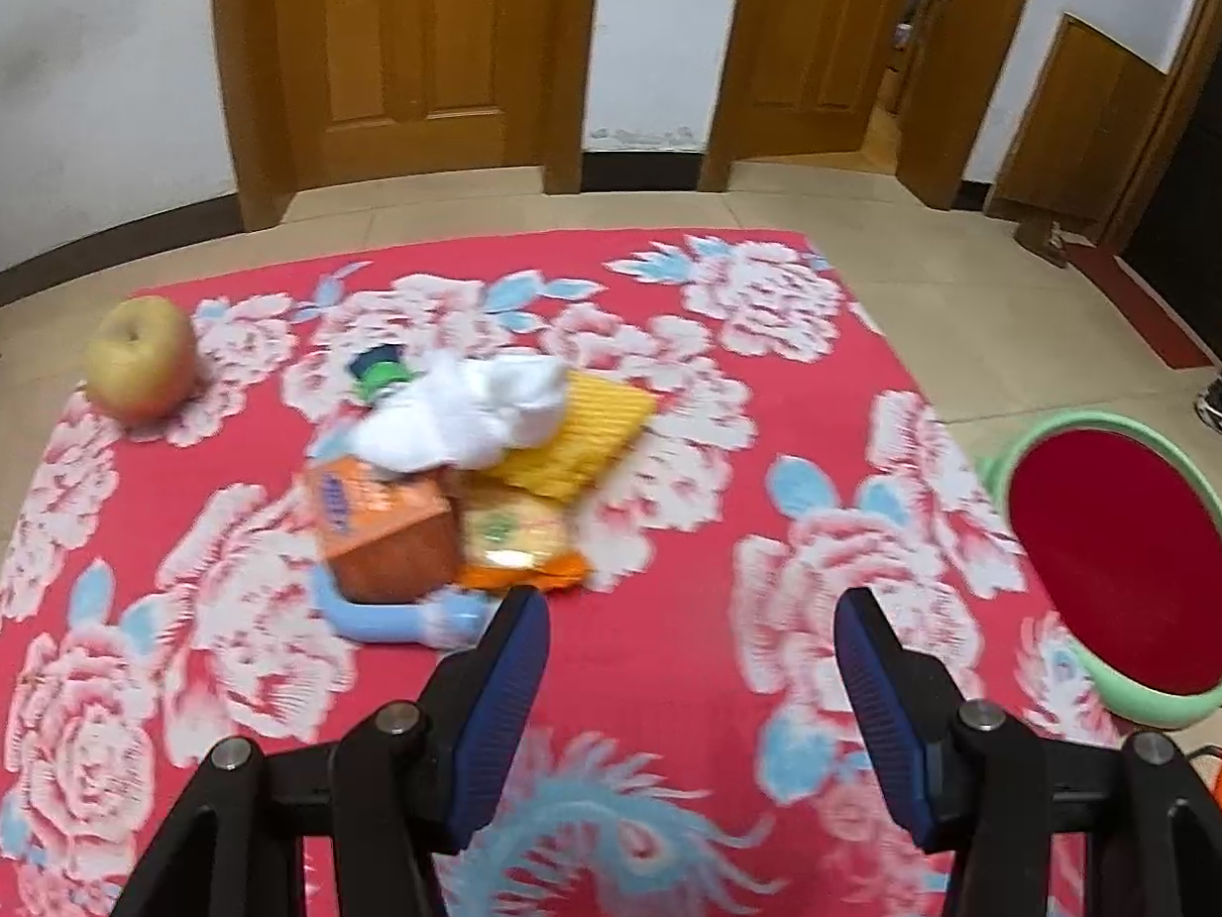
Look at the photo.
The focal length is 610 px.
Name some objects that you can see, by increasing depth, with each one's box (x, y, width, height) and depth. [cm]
brown box: [303, 456, 157, 148], 18.3 cm
blue plastic handle: [310, 564, 188, 87], 19.2 cm
white cloth: [350, 352, 217, 122], 19.5 cm
orange snack packet: [456, 477, 133, 115], 21.8 cm
yellow cloth: [483, 370, 175, 133], 25.4 cm

